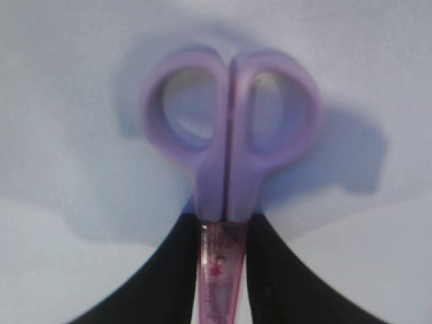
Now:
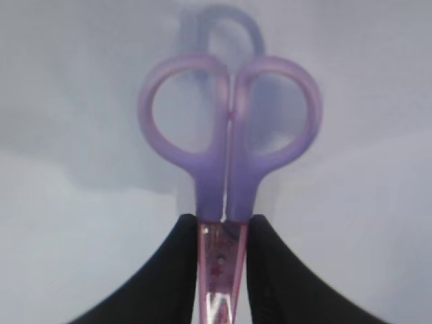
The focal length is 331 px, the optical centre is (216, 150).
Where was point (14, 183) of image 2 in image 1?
out of view
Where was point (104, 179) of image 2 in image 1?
[85, 211]
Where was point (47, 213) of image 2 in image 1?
[19, 251]
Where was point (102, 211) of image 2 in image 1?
[86, 248]
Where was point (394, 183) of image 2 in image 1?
out of view
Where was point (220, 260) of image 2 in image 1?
moved
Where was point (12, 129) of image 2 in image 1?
out of view
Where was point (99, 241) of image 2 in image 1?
[86, 281]
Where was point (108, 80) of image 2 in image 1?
[79, 85]
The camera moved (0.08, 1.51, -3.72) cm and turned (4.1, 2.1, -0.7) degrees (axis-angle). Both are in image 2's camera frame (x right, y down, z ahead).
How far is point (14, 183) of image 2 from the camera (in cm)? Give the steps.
In image 1: out of view, so can't triangulate
Estimated depth ≈ 14.6 cm
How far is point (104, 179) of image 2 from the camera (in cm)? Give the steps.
In image 1: (85, 211)
Lens distortion: small
With the camera's turn undone = (85, 211) rotated by (-4.1, -2.1, 0.7) degrees = (68, 235)
Shift in y = 235 - 179 = 56 px
Pixels from centre = 235 - 150 = 85 px
Depth = (focal length * move down - pixels from centre * move ahead) / shift = (331 * 1.51 - 85 * (-3.72)) / 56 = (499.81 - (-316.2)) / 56 = 816.01 / 56 = 14.6 cm
